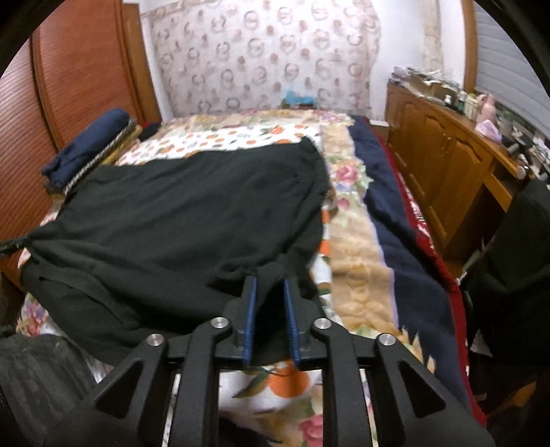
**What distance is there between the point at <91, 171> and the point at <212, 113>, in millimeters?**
2014 mm

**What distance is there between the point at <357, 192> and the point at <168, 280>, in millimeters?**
652 mm

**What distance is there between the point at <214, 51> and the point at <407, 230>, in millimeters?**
2227 mm

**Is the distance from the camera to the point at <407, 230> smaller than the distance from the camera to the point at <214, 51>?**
Yes

